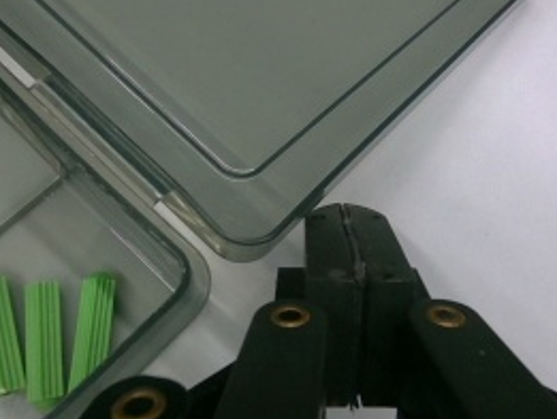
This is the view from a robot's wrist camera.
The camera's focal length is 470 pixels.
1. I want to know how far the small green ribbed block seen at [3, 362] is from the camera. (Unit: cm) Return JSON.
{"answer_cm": 9.2}
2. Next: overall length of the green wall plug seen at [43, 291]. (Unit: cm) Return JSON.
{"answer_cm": 2.5}
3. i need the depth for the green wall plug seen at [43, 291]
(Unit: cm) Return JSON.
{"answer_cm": 9.7}
